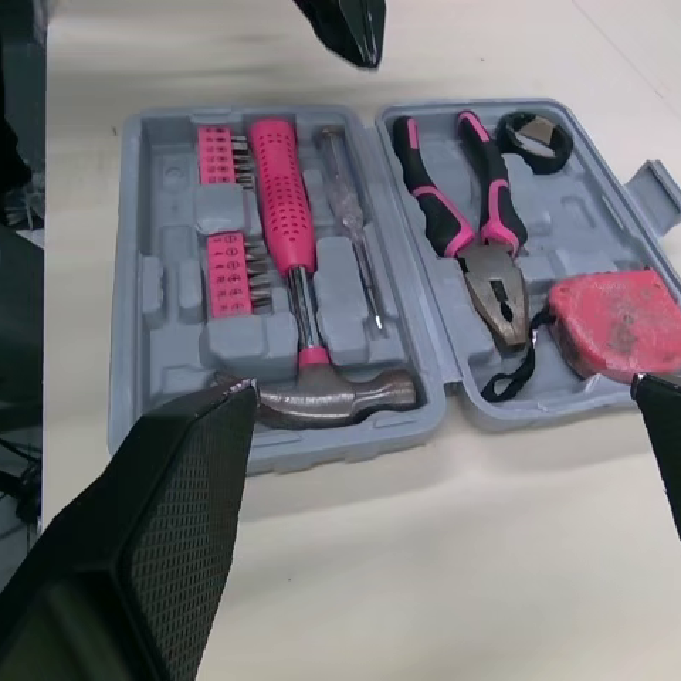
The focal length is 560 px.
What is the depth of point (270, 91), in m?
0.34
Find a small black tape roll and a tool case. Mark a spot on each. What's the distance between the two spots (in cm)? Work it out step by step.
Small black tape roll: pixel (527, 124), depth ≈ 32.9 cm
Tool case: pixel (590, 223), depth ≈ 28.9 cm
Difference in the image plane ≈ 7.1 cm
Depth difference = 32.9 - 28.9 = 4.0 cm
Total distance = √(difference in the image plane² + depth difference²) = √(7.1² + 4.0²) = 8.1 cm
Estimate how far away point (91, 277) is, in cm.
24.7
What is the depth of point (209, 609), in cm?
7.6
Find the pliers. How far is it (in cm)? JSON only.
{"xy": [485, 254], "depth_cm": 26.2}
